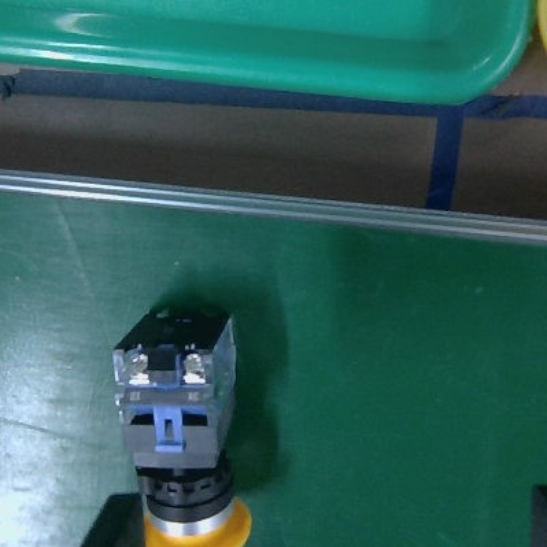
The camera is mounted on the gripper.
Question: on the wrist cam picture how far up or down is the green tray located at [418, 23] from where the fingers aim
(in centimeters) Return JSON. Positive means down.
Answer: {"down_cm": -14.5}

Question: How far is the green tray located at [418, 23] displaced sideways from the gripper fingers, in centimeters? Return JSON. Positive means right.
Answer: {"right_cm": 3.7}

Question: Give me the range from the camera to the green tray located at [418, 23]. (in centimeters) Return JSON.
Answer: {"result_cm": 23.7}

